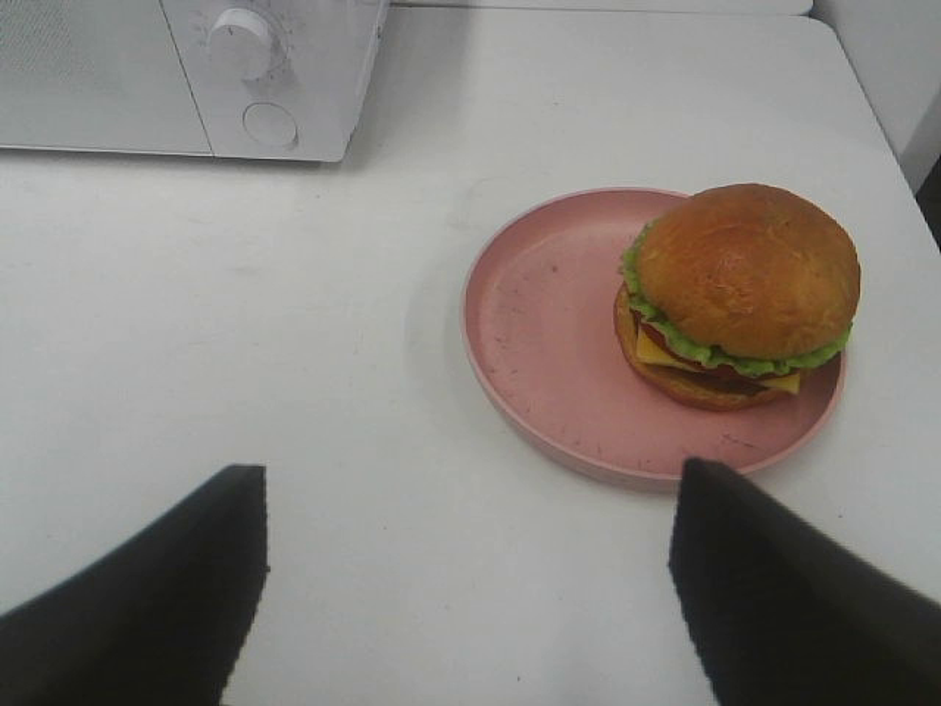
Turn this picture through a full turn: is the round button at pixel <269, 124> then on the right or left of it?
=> Left
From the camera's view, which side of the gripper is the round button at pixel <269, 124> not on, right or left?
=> Right
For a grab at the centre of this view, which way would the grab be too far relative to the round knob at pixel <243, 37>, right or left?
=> Right
